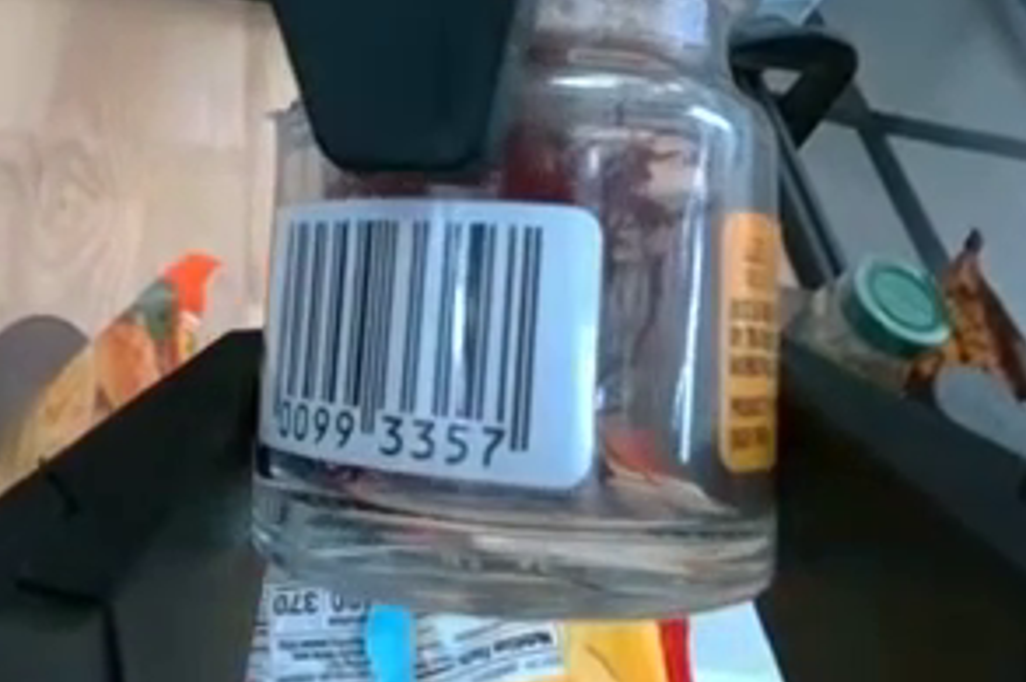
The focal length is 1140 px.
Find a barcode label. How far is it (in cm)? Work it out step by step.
Position in the image: (432, 347)
Edges: (425, 480), (444, 201)
Size in pixels = sqrt((444 - 425)^2 + (480 - 201)^2) = 280 px
Real size ≈ 1.8 cm
Distance = focal length * real size / size in pixels = 1140 * 1.8 / 280 = 7.3 cm
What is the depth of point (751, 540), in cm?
7.9
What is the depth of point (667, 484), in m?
0.074
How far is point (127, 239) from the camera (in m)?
0.497
